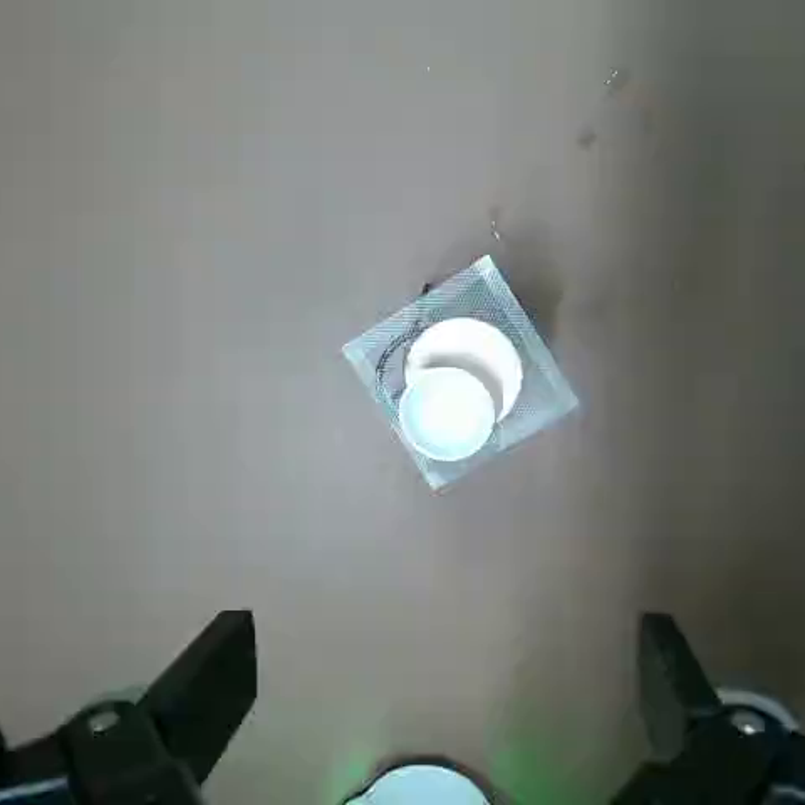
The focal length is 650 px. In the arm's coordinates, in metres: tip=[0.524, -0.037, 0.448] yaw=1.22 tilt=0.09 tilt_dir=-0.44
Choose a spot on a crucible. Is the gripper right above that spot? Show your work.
Crucible: at (455, 386)
Spot straight below the gripper: (484, 391)
Gap right in the picture ≈ -0.020 m
Gap up in the picture ≈ 0.003 m
Picture right, in the arm's axes = (cos(yaw), sin(yaw)) = (cos(1.22), sin(1.22)) = (0.344, 0.939)
Picture up, in the arm's axes = (-sin(yaw), cos(yaw)) = (-0.939, 0.344)
Move = gap right · picture right + gap up · picture up = -0.020 · (0.344, 0.939) + 0.003 · (-0.939, 0.344) = (-0.010, -0.018) m
New position = tip + move = (0.524, -0.037) + (-0.010, -0.018) = (0.514, -0.055) m
Length of the move = √((-0.010)² + (-0.018)²) = 0.021 m
Lined up (within 0.02 m)? 0.021 ≥ 0.02, so no
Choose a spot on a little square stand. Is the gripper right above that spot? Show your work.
Little square stand: at (537, 403)
Spot straight below the gripper: (484, 391)
Gap right in the picture ≈ 0.038 m
Gap up in the picture ≈ -0.013 m
Picture right, in the arm's axes = (cos(yaw), sin(yaw)) = (cos(1.22), sin(1.22)) = (0.344, 0.939)
Picture up, in the arm's axes = (-sin(yaw), cos(yaw)) = (-0.939, 0.344)
Move = gap right · picture right + gap up · picture up = 0.038 · (0.344, 0.939) + (-0.013) · (-0.939, 0.344) = (0.025, 0.031) m
New position = tip + move = (0.524, -0.037) + (0.025, 0.031) = (0.549, -0.006) m
Length of the move = √(0.025² + 0.031²) = 0.040 m
Lined up (within 0.02 m)? 0.040 ≥ 0.02, so no
